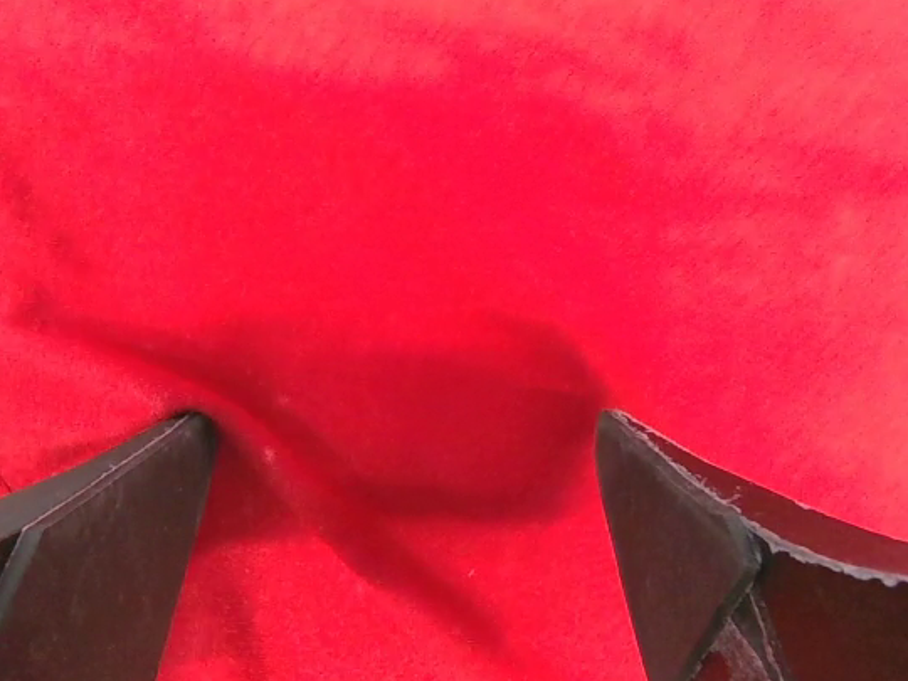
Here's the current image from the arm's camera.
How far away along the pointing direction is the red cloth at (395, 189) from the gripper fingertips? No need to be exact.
33 millimeters.
